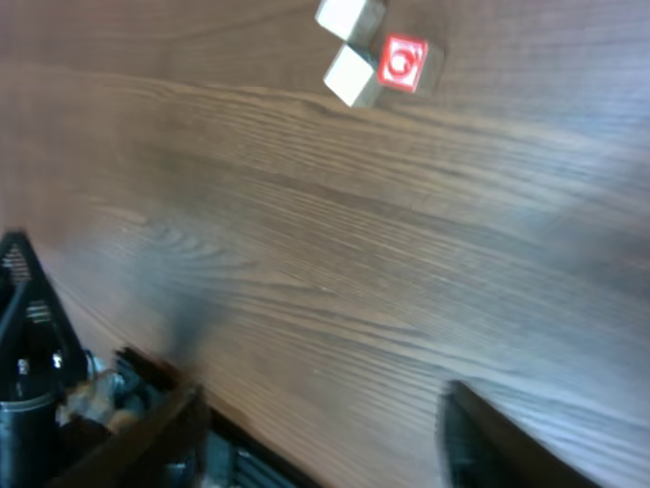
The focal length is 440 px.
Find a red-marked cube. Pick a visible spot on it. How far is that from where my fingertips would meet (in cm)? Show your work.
Where the fingertips would meet: pixel (320, 403), depth ≈ 9.5 cm
Red-marked cube: pixel (410, 63), depth ≈ 28.1 cm
Ahead = object depth - fingertip depth = 28.1 - 9.5 = 18.6 cm
Right of the fingertips ≈ 5.8 cm
Down from the fingertips ≈ -14.9 cm
Total distance = sqrt(ahead^2 + right^2 + down^2) = sqrt(18.6^2 + 5.8^2 + (-14.9)^2) = 24.5 cm
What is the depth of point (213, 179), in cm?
45.5
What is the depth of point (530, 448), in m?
0.06
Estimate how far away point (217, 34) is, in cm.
41.7
